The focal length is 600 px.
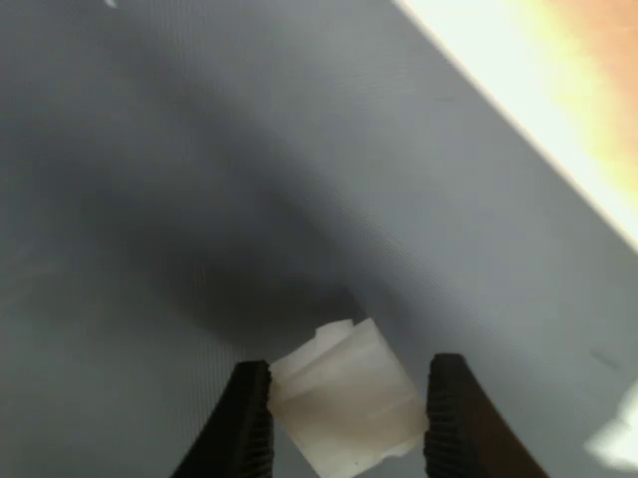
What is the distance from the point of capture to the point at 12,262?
5.59 inches

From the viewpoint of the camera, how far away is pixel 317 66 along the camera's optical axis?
0.13 metres

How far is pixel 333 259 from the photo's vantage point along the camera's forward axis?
147mm

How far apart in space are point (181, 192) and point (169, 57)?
0.03 meters

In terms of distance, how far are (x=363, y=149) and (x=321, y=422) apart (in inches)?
2.40

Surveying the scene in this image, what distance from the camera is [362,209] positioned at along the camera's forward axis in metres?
0.14

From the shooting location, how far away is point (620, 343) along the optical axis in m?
0.16

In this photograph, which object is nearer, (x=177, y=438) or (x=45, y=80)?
(x=45, y=80)

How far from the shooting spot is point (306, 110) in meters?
0.14

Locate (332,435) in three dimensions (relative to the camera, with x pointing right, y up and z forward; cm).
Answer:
(0.3, -4.1, 12.5)

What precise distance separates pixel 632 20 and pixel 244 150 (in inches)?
3.60

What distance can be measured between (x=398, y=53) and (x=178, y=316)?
0.263 ft

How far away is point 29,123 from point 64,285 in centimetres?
3.8

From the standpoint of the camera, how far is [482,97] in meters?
0.14

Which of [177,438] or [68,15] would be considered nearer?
[68,15]

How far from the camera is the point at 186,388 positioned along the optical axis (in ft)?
0.50

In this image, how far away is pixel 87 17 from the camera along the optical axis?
0.422ft

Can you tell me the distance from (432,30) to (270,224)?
2.23 inches

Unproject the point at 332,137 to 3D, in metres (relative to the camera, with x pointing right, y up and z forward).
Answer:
(0.003, 0.023, 0.138)

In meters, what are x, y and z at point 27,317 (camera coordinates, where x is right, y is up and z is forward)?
(-0.070, -0.019, 0.146)
